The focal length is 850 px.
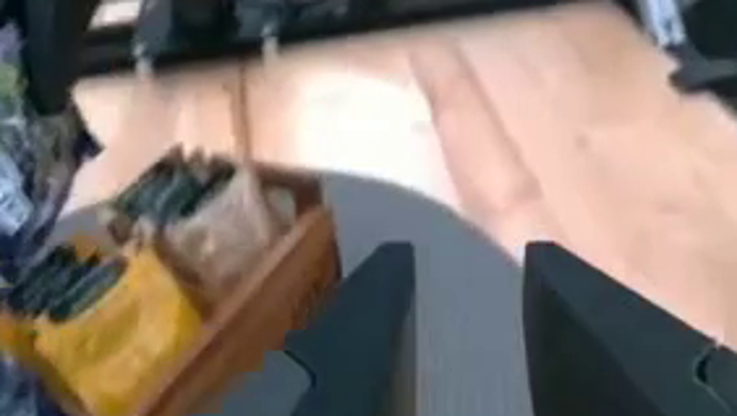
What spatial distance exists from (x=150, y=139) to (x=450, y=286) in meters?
0.282

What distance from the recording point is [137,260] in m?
0.384

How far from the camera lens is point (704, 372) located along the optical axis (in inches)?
2.78

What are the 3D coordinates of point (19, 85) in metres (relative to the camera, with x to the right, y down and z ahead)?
(-0.107, -0.038, 0.262)

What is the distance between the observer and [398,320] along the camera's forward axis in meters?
0.083

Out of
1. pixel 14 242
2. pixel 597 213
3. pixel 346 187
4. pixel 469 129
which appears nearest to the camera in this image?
pixel 14 242

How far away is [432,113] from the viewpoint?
0.611 m

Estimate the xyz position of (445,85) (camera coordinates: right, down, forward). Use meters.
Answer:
(0.059, -0.095, 0.643)

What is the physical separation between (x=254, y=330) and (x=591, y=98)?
32.5cm

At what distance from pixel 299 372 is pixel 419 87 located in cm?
58.4

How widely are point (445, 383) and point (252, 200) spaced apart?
0.429 feet

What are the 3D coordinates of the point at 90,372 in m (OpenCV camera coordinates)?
(-0.114, 0.067, 0.358)

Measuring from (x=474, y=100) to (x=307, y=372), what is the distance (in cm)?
56.2

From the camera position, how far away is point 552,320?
91 mm

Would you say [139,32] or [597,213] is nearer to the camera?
[597,213]

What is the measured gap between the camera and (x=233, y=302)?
386 millimetres

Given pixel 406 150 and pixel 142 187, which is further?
pixel 406 150

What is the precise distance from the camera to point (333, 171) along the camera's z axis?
22.09 inches

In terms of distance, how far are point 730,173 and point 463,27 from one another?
294 millimetres

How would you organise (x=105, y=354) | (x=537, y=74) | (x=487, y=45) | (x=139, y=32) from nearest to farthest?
(x=105, y=354), (x=537, y=74), (x=487, y=45), (x=139, y=32)

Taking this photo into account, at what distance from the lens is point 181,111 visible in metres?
0.655

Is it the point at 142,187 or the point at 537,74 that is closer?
the point at 142,187

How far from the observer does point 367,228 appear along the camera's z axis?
0.502 m
